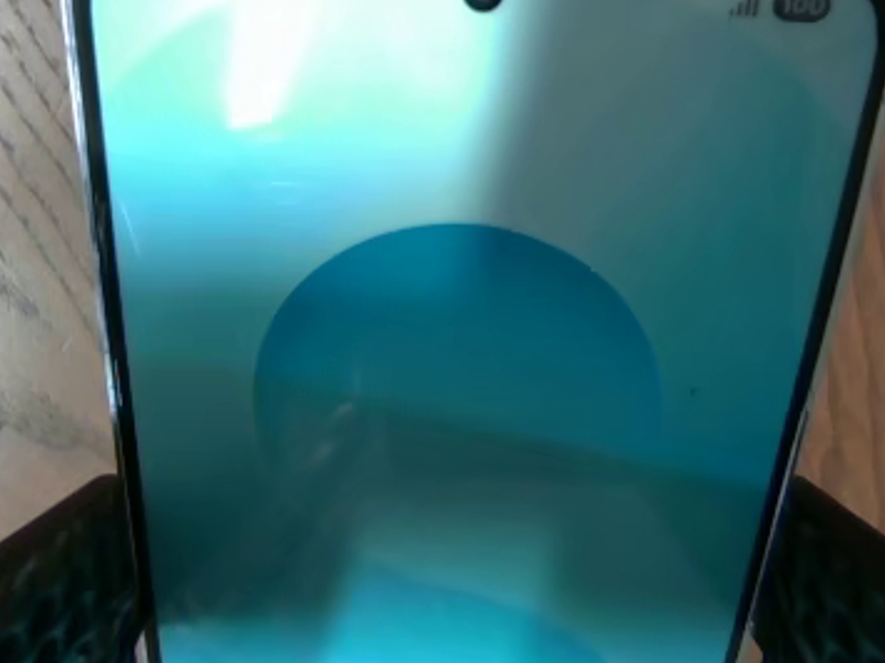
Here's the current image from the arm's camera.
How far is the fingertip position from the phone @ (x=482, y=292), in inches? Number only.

1.3

